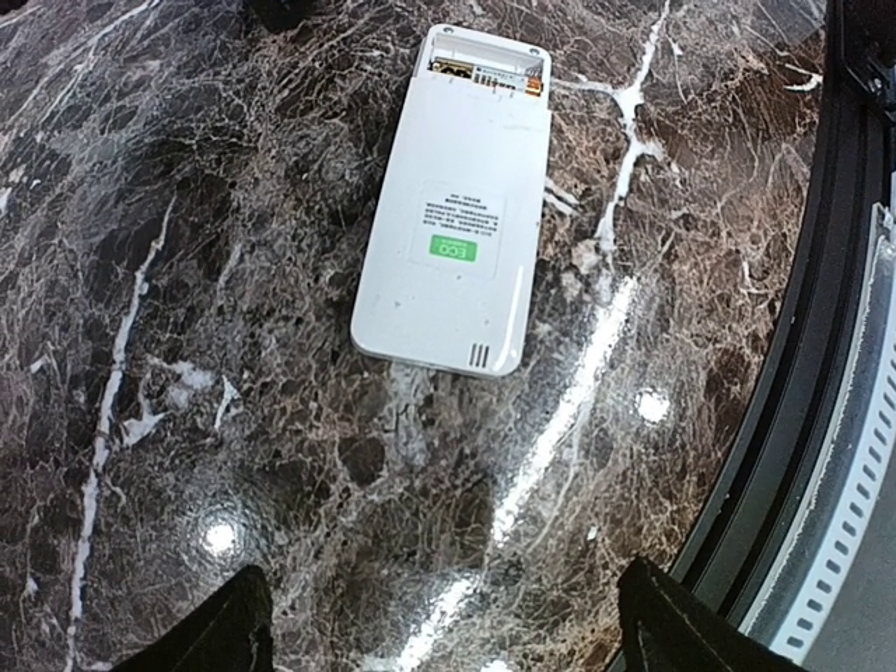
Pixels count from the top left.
1. Up-down offset from the TCP line to the small green sticker, per the wrist camera?
[A] up: 5.2 cm
[B] down: 5.2 cm
[A] up: 5.2 cm
2. Ignoring left-right and up-down, how far ahead of the fingers along the gripper's axis is the small green sticker?
[A] 5.2 cm
[B] 8.6 cm
[C] 14.2 cm
[B] 8.6 cm
